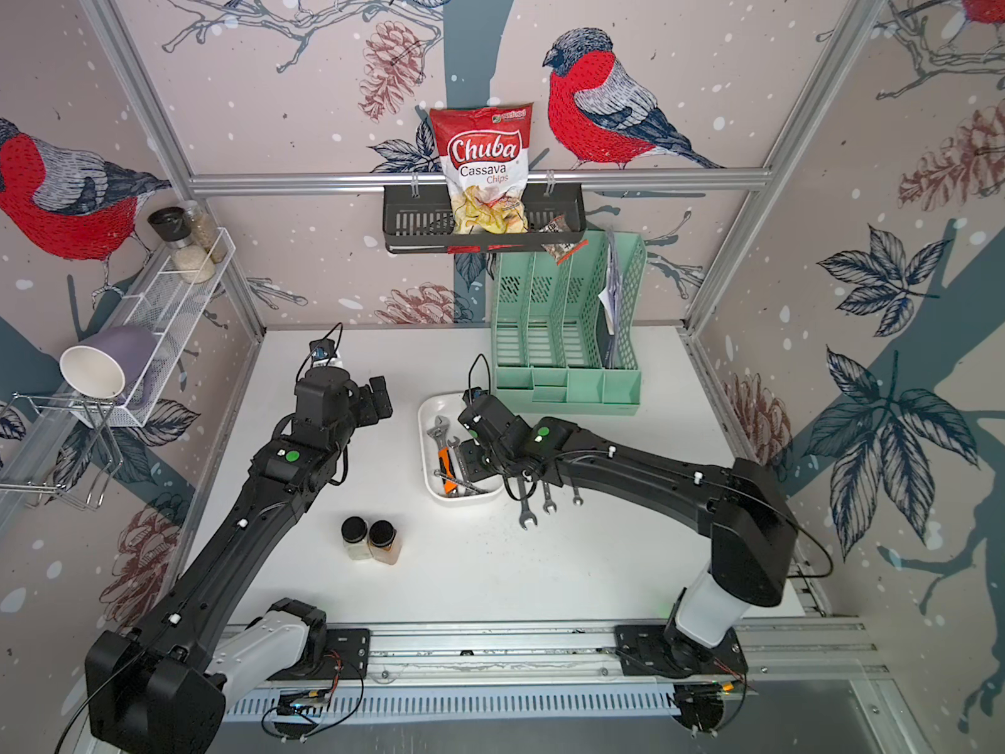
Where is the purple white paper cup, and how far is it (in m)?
(100, 367), 0.620 m
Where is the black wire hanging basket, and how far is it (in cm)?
(416, 217), 96.5 cm
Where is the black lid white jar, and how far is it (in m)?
(173, 224), 0.792 m
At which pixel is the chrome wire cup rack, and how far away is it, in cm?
(62, 452), 67.4 cm
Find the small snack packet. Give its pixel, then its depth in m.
(559, 251), 0.915 m
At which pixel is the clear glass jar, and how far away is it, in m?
(203, 229), 0.864 m
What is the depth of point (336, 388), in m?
0.574
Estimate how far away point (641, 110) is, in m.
0.883
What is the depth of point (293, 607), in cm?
66.5
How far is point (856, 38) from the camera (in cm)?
74.8
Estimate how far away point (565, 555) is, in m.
0.855
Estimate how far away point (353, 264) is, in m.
1.145
